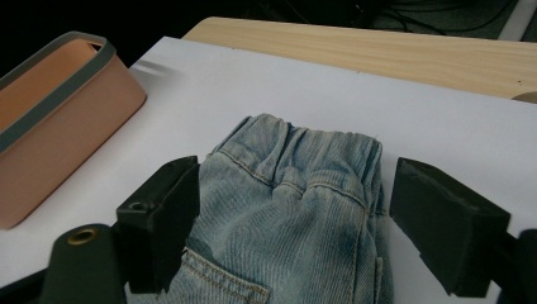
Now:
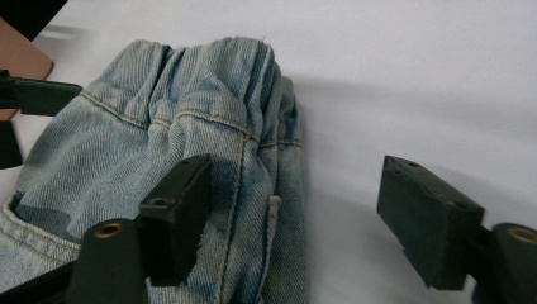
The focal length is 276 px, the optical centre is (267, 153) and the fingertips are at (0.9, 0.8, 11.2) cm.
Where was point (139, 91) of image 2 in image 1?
[269, 156]
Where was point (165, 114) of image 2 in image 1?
[295, 179]
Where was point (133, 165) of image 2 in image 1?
[265, 214]
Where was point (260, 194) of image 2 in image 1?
[371, 255]
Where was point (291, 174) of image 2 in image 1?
[382, 238]
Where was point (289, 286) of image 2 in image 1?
out of view
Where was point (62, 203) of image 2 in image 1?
[202, 234]
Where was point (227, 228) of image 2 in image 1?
[352, 280]
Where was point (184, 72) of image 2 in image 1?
[309, 149]
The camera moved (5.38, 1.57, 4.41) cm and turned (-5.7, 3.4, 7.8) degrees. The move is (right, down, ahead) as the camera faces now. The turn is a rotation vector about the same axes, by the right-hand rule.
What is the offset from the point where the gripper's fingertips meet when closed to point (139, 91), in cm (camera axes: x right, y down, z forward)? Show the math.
Match in image 1: (269, 156)
Lens distortion: small
Without the rotation = (269, 156) rotated by (5.7, -3.4, -7.8) degrees = (251, 129)
Shift in x = 251 - 139 = 112 px
Pixels from centre = 251 - 267 = -16 px
Depth = (focal length * move right - pixels from centre * move ahead) / shift = (276 * 5.38 - (-16) * 4.41) / 112 = (1484.88 - (-70.56)) / 112 = 1555.44 / 112 = 13.9 cm
Right of the camera = (x - centre x) * depth / focal length = (139 - 267) * 13.9 / 276 = -6.4 cm
Down from the camera = (y - centre y) * depth / focal length = (91 - 153) * 13.9 / 276 = -3.1 cm
From the fingertips = (right, down, depth) - fingertips = (-6.4, -3.1, 13.9) - (0.9, 0.8, 11.2) = (-7.3, -3.9, 2.7) cm
Between the fingers? no
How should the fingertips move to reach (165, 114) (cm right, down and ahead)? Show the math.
Match in image 1: (295, 179)
Lens distortion: small
Without the rotation = (295, 179) rotated by (5.7, -3.4, -7.8) degrees = (280, 149)
Shift in x = 280 - 165 = 115 px
Pixels from centre = 280 - 267 = 13 px
Depth = (focal length * move right - pixels from centre * move ahead) / shift = (276 * 5.38 - 13 * 4.41) / 115 = (1484.88 - 57.33) / 115 = 1427.55 / 115 = 12.4 cm
Right of the camera = (x - centre x) * depth / focal length = (165 - 267) * 12.4 / 276 = -4.6 cm
Down from the camera = (y - centre y) * depth / focal length = (114 - 153) * 12.4 / 276 = -1.8 cm
From the fingertips = (right, down, depth) - fingertips = (-4.6, -1.8, 12.4) - (0.9, 0.8, 11.2) = (-5.5, -2.6, 1.2) cm
Between the fingers? no
